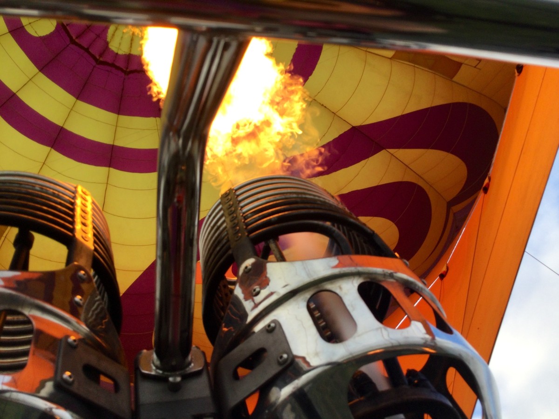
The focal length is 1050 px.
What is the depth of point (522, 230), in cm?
319.2
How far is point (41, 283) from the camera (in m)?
1.303
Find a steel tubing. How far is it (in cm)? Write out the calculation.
Pixel: (182, 185)
Endpoints: (163, 372), (202, 34)
Size in pixels = √((202 - 163)² + (372 - 34)²) = 340 px
Real size ≈ 32.2 cm
Distance = focal length · real size / size in pixels = 1050 · 32.2 / 340 = 99.4 cm
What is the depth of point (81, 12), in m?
0.680
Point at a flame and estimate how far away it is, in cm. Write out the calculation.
Pixel: (248, 114)
Endpoints: (145, 30), (316, 171)
Size in pixels = √((316 - 145)² + (171 - 30)²) = 222 px
Real size ≈ 74.7 cm
Distance = focal length · real size / size in pixels = 1050 · 74.7 / 222 = 353.3 cm
